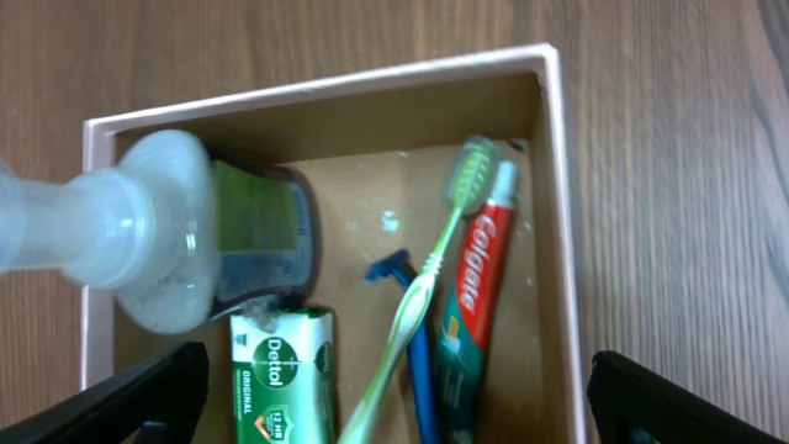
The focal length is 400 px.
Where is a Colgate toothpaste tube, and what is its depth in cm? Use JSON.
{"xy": [461, 349], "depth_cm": 20.5}
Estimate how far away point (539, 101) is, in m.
0.143
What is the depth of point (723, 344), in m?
0.189
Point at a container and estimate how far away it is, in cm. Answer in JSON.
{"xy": [367, 128], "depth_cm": 18.9}
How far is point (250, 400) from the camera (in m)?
0.221
